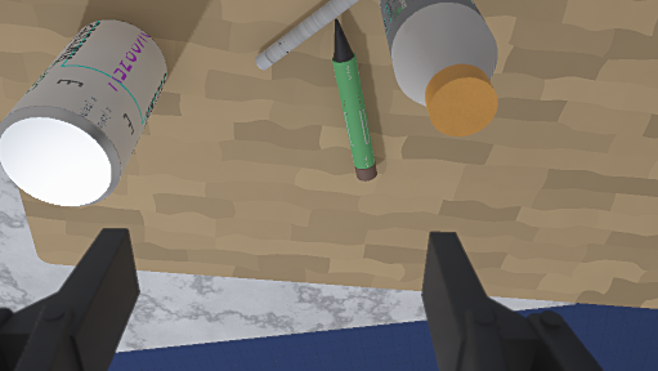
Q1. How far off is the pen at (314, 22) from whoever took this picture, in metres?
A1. 0.365

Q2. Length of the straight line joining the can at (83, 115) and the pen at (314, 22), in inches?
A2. 6.2

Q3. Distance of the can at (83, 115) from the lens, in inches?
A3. 11.2

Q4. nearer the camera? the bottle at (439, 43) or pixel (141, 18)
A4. bottle at (439, 43)

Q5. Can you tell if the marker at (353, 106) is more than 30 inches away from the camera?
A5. no

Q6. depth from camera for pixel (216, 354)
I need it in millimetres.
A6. 2152

